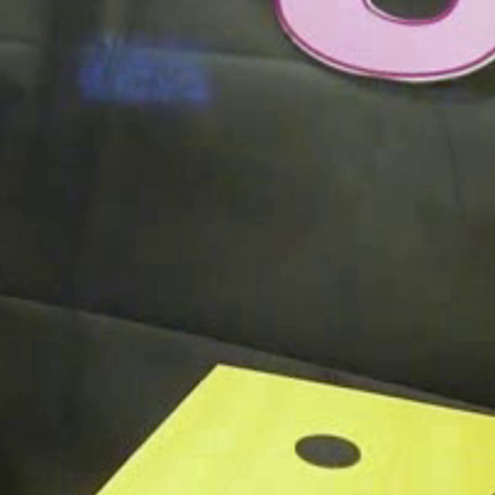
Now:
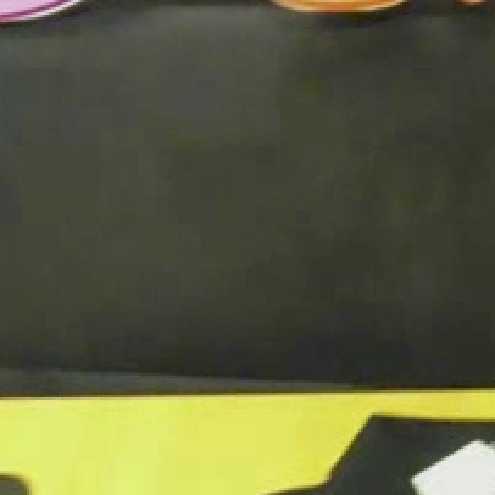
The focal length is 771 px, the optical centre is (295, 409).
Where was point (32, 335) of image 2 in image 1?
[341, 340]
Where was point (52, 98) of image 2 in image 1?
[411, 151]
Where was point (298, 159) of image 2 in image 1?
out of view
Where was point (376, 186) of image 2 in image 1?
out of view
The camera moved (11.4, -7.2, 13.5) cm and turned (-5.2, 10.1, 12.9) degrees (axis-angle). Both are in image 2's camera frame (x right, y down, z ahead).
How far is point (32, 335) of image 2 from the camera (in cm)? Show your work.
Same point in image 1: (341, 340)
Lens distortion: too large to triangulate
Depth ≈ 65.2 cm
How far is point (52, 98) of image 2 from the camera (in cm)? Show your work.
Same point in image 1: (411, 151)
Lens distortion: too large to triangulate
Depth ≈ 56.0 cm
